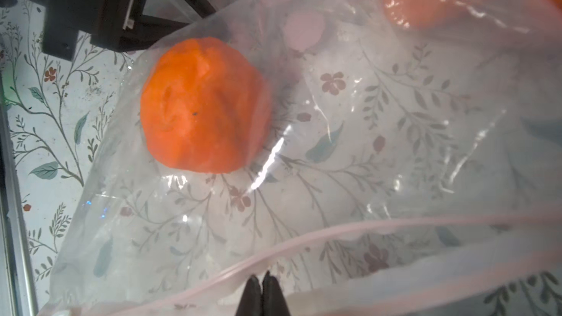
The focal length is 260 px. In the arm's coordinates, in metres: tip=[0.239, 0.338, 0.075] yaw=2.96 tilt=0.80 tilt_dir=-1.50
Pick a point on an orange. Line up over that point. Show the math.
Orange: at (204, 100)
Where the gripper would land: (291, 269)
Offset right in the picture ≈ -0.033 m
Offset up in the picture ≈ 0.077 m
Picture right, in the arm's axes = (cos(yaw), sin(yaw)) = (cos(2.96), sin(2.96)) = (-0.984, 0.181)
Picture up, in the arm's axes = (-sin(yaw), cos(yaw)) = (-0.181, -0.984)
Move = offset right · picture right + offset up · picture up = -0.033 · (-0.984, 0.181) + 0.077 · (-0.181, -0.984) = (0.019, -0.082) m
Goal = tip + move = (0.239, 0.338) + (0.019, -0.082) = (0.258, 0.256) m
Distance to move = √(0.019² + (-0.082)²) = 0.084 m
Lined up to begin with (within 0.02 m)? 0.084 ≥ 0.02, so no
